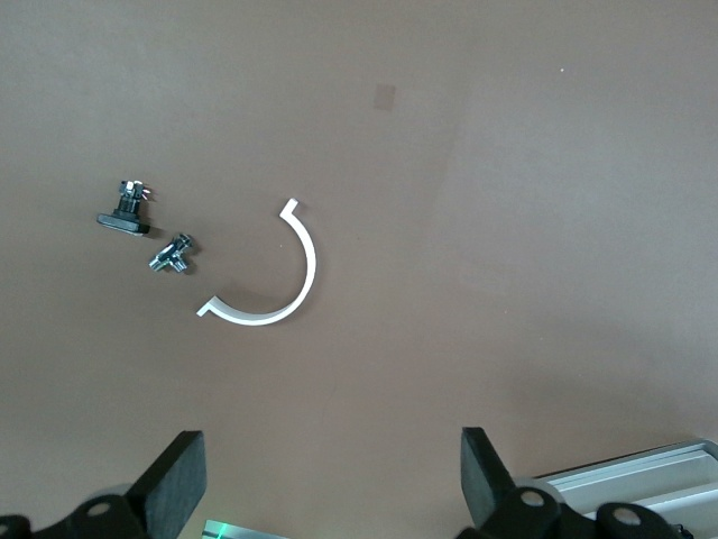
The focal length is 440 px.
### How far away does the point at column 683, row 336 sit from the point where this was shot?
0.585 metres

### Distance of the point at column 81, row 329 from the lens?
0.589 metres

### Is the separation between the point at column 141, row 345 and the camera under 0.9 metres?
yes

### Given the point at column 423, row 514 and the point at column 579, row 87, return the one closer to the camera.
the point at column 579, row 87

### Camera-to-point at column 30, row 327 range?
0.588 metres

